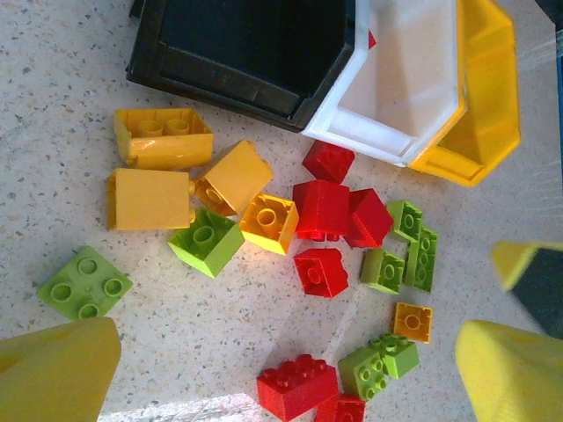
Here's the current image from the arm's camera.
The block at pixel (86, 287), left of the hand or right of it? Left
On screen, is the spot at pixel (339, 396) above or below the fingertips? Below
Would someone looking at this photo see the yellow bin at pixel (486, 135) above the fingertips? Yes
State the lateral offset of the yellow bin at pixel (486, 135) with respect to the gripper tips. 21.5 cm right
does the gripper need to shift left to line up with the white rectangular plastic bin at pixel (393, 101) No
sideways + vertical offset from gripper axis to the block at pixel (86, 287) 10.0 cm left; 3.9 cm down
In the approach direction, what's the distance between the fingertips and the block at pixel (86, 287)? Approximately 6.5 cm
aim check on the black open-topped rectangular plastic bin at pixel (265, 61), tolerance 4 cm No
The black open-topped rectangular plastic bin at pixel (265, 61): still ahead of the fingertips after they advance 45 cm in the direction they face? No
